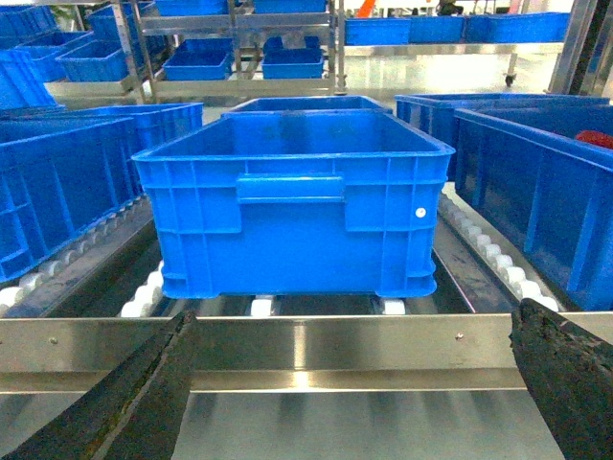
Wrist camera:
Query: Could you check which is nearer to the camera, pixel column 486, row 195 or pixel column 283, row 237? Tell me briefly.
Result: It looks like pixel column 283, row 237 is nearer.
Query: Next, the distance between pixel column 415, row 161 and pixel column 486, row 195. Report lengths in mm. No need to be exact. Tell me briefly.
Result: Best guess: 368 millimeters.
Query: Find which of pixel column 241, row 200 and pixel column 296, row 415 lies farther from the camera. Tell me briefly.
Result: That would be pixel column 296, row 415.
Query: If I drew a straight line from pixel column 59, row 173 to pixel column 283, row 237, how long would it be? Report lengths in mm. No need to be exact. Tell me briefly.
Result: 400 millimeters
